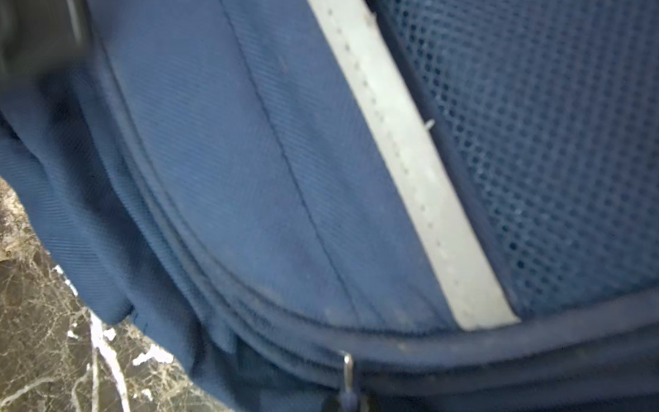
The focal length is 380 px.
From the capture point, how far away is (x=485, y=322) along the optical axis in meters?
0.07

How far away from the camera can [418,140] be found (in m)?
0.07

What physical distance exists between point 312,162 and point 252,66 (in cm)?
2.5

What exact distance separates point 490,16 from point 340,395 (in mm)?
81

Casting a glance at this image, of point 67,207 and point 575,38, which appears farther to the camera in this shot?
point 67,207

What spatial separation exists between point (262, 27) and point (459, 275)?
62 millimetres

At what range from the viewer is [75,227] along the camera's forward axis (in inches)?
5.42

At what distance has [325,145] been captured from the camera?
7.6 centimetres

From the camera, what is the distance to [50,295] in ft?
0.64

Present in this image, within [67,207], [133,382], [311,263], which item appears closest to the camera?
[311,263]

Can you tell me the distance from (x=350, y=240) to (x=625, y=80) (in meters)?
0.06

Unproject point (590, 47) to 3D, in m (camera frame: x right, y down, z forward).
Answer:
(0.044, -0.025, 0.060)

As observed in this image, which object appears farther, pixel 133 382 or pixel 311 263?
pixel 133 382

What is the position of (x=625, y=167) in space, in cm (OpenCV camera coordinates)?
(4.9, -0.6, 5.9)

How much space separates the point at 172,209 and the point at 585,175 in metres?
0.09

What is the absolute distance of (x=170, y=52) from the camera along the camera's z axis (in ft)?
0.30

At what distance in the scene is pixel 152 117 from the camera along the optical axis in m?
0.09

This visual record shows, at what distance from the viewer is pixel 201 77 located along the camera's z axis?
0.287 ft

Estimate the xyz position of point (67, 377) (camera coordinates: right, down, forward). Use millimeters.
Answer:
(-123, 75, 191)

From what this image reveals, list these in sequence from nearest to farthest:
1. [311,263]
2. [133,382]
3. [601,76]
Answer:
[601,76], [311,263], [133,382]

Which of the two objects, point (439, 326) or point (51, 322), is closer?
point (439, 326)

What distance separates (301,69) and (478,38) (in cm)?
3.5

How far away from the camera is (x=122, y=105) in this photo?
9.8cm
